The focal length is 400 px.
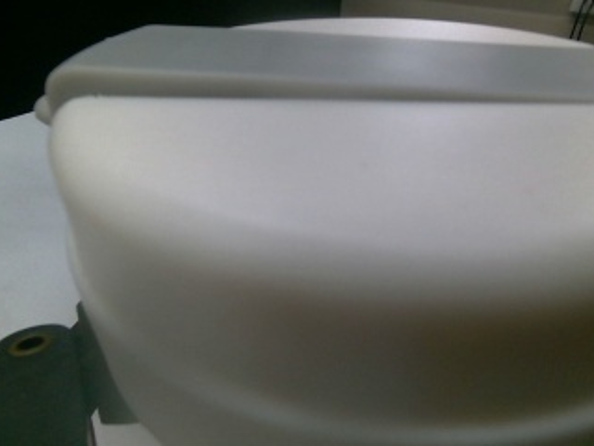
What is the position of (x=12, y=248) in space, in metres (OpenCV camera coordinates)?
(-0.165, 0.015, 0.237)

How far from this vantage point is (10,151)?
0.336 meters

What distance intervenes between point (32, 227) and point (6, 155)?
0.399ft

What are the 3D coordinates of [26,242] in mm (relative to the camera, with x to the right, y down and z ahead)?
(-159, 11, 241)

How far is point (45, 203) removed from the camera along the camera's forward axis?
0.274 meters

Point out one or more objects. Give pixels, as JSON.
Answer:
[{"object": "lid", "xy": [381, 233]}]

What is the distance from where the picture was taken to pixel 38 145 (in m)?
0.343

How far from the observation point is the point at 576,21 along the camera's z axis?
1.101m

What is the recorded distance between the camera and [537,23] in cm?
116.2

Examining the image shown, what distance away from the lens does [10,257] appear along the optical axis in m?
0.232

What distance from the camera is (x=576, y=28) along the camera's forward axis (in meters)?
1.109

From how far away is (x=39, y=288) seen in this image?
8.31 inches
